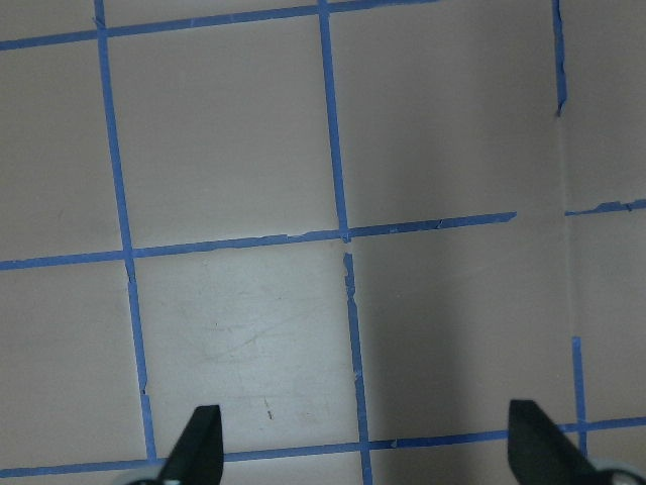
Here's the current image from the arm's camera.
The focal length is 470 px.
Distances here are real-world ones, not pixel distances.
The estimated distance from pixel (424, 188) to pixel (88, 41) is 396 mm.
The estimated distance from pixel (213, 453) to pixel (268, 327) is 388 mm.
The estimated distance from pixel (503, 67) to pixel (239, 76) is 281 mm.
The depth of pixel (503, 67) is 496 mm.
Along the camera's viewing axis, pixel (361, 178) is 507 mm out.
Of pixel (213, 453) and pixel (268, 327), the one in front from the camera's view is pixel (213, 453).
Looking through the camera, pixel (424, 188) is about 506 mm away.
